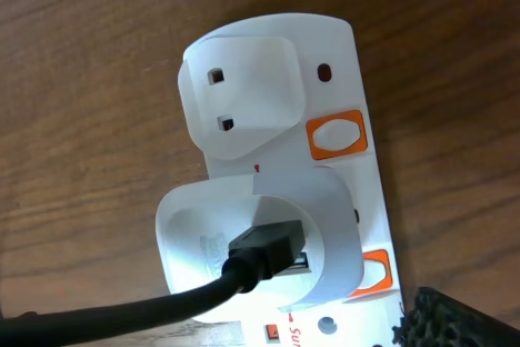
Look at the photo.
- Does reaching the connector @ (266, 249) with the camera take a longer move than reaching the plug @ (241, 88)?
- no
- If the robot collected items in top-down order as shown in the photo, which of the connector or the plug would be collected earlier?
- the plug
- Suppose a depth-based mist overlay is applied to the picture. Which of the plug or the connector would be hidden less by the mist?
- the connector
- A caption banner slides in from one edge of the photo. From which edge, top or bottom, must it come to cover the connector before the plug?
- bottom
